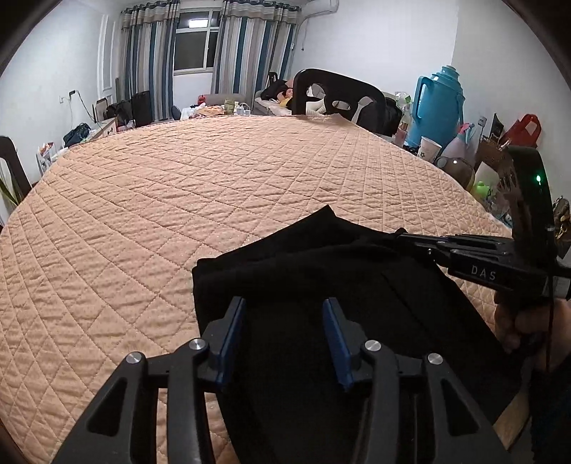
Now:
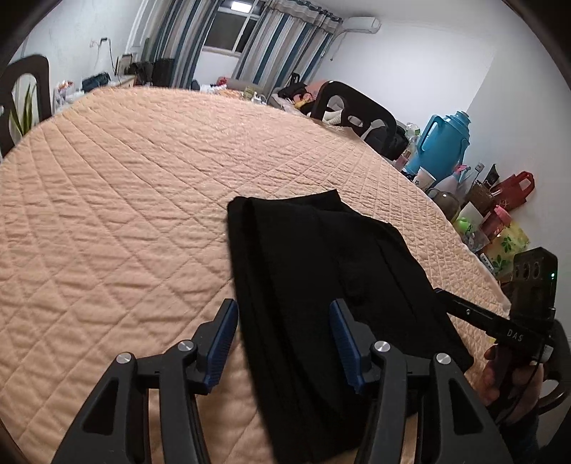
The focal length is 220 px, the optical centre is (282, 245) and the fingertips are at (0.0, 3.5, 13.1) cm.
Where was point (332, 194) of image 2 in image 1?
[326, 213]
